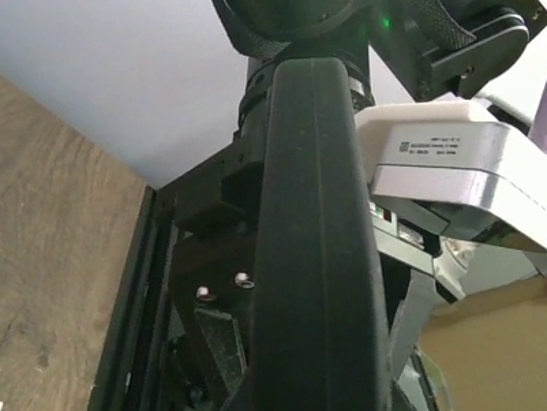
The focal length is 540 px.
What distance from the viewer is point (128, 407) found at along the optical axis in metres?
0.453

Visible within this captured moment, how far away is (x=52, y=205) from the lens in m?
0.541

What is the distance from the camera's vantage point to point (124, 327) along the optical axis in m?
0.509

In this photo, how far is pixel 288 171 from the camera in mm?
69

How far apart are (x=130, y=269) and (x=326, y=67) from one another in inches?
19.99

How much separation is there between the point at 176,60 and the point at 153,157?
14.1 centimetres

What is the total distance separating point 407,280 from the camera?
0.196 metres

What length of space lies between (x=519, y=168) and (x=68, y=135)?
1.940 feet

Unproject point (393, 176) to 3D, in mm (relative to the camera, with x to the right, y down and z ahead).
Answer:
(33, -8, 146)

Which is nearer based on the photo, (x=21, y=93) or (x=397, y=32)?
(x=397, y=32)

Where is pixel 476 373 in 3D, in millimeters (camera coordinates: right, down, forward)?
(1234, 1019, 3163)

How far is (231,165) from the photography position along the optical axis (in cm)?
17.4

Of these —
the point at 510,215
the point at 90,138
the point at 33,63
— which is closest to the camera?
the point at 510,215

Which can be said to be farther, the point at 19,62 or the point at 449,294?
the point at 449,294

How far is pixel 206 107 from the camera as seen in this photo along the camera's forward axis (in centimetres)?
71.3

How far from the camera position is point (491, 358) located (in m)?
3.188

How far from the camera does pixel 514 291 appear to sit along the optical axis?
3473mm

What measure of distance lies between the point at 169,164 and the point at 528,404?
285.2 centimetres

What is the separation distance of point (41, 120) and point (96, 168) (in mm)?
78

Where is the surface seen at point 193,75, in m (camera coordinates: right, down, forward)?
(-0.102, -0.165, 0.688)

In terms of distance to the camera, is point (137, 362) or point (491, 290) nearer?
point (137, 362)

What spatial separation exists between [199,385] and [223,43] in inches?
15.96

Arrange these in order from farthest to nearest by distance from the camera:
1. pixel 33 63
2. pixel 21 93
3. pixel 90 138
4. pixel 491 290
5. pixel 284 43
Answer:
pixel 491 290 → pixel 90 138 → pixel 33 63 → pixel 21 93 → pixel 284 43
